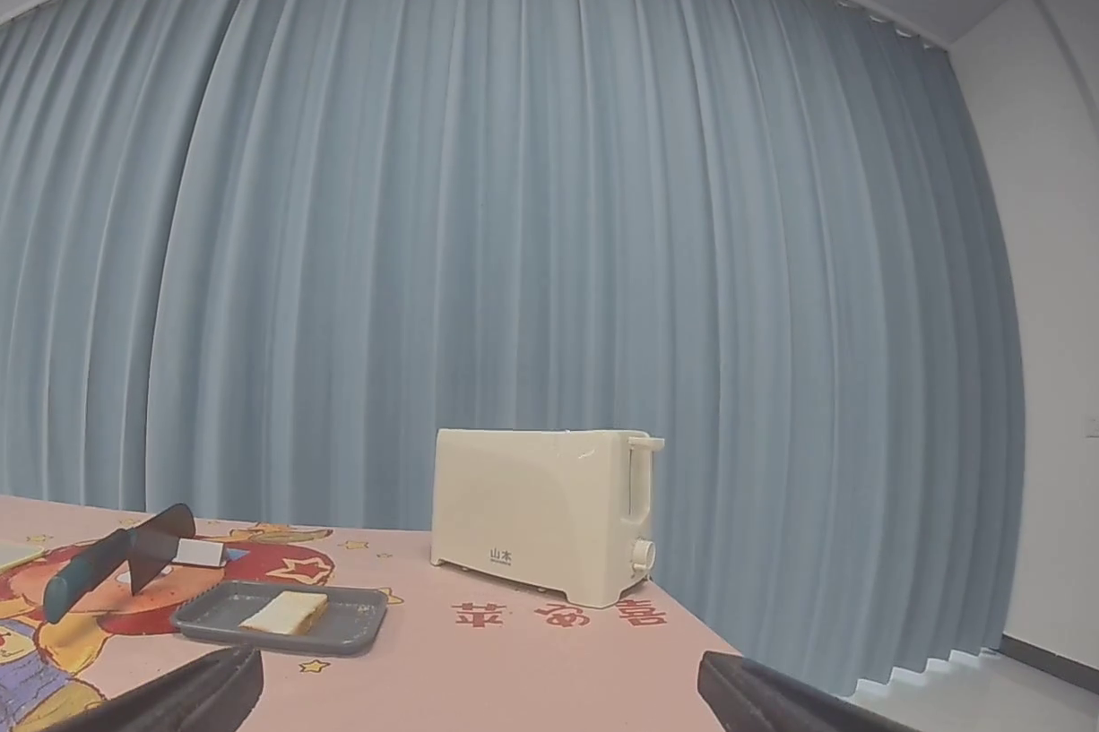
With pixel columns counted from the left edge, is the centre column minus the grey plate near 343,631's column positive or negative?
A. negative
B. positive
B

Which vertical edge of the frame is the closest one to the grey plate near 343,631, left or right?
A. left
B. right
A

